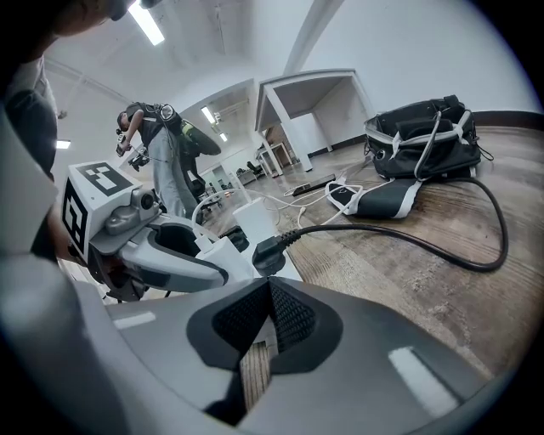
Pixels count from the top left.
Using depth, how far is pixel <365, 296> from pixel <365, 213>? 11.5 centimeters
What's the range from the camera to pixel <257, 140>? 491.7 centimeters
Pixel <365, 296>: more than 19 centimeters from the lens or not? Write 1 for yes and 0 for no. 0
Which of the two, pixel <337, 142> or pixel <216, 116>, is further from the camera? Pixel <216, 116>
